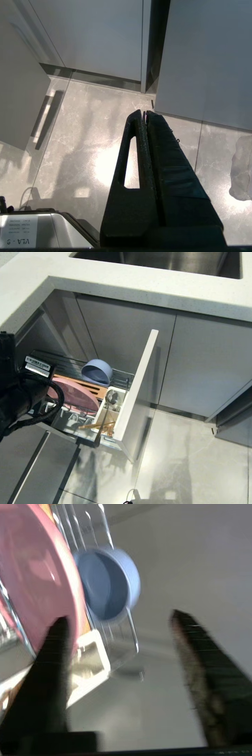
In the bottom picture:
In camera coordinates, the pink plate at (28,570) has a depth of 23.9 cm.
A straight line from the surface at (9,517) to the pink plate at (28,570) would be 5.3 cm long.
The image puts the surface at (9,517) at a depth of 21.5 cm.
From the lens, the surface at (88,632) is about 31.3 cm away.
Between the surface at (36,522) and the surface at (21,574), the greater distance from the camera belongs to the surface at (21,574).
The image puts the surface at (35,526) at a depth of 19.6 cm.
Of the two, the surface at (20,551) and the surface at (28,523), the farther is the surface at (20,551).
